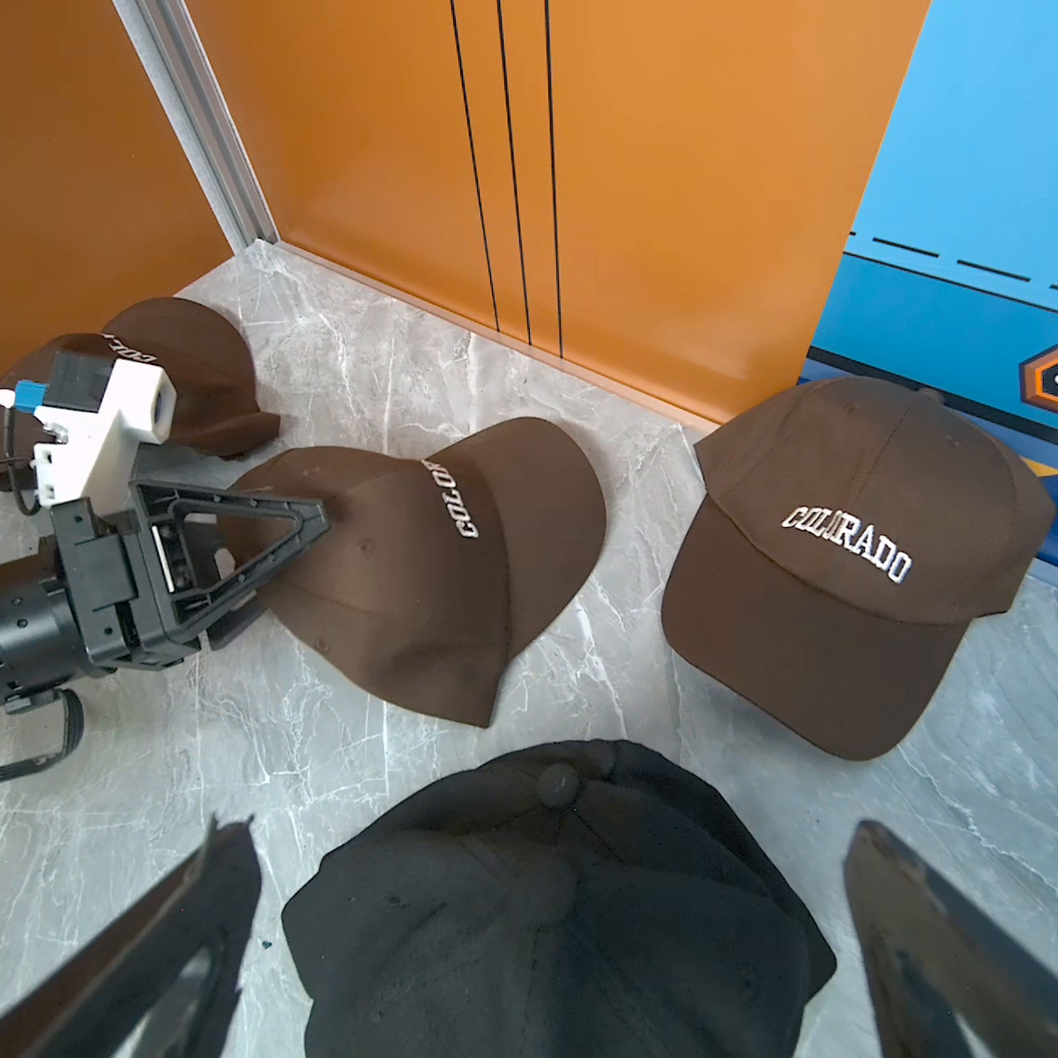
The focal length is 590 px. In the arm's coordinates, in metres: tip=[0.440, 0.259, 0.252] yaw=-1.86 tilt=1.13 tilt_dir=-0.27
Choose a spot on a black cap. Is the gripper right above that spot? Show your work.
Black cap: pixel (564, 909)
Going straight down, the gripper lands at: (565, 916)
Gap right in the picture ≈ -0.001 m
Gap up in the picture ≈ 0.002 m
Picture right, in the arm's axes = (cos(yaw), sin(yaw)) = (cos(-1.86), sin(-1.86)) = (-0.285, -0.958)
Picture up, in the arm's axes = (-sin(yaw), cos(yaw)) = (0.958, -0.285)
Move = gap right × picture right + gap up × picture up = -0.001 × (-0.285, -0.958) + 0.002 × (0.958, -0.285) = (0.002, 0.000) m
New position = tip + move = (0.440, 0.259) + (0.002, 0.000) = (0.442, 0.259) m
Distance to move = √(0.002² + 0.000²) = 0.002 m
Lined up (within 0.02 m)? 0.002 < 0.02, so yes
